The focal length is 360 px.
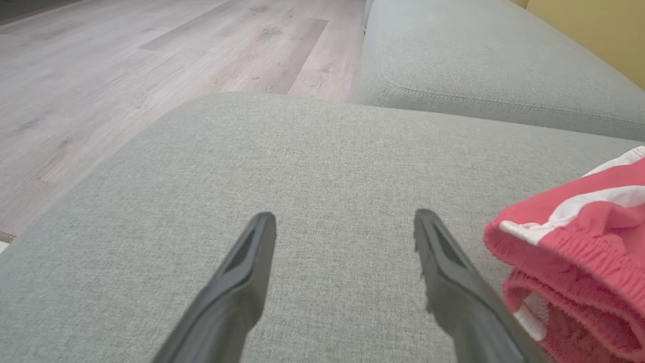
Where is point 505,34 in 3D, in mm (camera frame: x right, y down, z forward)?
(407, -327, 772)

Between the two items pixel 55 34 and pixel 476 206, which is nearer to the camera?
pixel 476 206

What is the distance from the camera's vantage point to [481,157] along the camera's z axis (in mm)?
328

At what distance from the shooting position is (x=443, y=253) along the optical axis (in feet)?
0.273

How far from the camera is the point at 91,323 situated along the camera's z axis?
7.56 inches

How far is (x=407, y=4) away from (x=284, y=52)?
0.793 metres

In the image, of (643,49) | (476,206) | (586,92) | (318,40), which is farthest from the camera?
(318,40)

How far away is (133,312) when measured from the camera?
0.642 feet

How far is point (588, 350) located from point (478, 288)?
0.146 metres

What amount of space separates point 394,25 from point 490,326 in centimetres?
88.6

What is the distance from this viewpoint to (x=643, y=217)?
0.702 ft

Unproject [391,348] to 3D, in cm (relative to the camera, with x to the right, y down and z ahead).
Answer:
(3.5, 8.6, 18.0)

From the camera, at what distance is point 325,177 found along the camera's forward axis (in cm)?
29.2

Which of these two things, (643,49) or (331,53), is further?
(331,53)

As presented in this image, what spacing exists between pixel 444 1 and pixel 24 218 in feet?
3.937

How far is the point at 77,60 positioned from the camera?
1441 mm

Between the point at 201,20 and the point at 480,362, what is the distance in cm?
227.7

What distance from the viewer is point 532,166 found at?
31.8 cm

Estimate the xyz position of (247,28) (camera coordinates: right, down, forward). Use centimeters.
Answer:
(-40.2, -82.1, 195.7)

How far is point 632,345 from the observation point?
0.134 metres

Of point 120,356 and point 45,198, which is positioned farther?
point 45,198

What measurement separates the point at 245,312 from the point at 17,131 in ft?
4.101

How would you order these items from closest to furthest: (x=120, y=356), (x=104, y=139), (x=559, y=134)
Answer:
(x=120, y=356) → (x=559, y=134) → (x=104, y=139)
